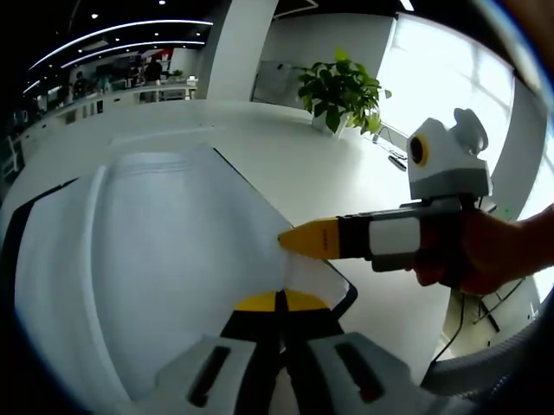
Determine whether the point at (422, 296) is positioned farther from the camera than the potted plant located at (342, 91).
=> nope
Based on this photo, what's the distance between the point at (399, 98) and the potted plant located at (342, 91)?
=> About 72.2 in apart.
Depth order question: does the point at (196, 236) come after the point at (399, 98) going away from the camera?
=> nope
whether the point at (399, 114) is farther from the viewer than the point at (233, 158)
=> yep
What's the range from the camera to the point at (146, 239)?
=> It's roughly 4.6 in from the lens.
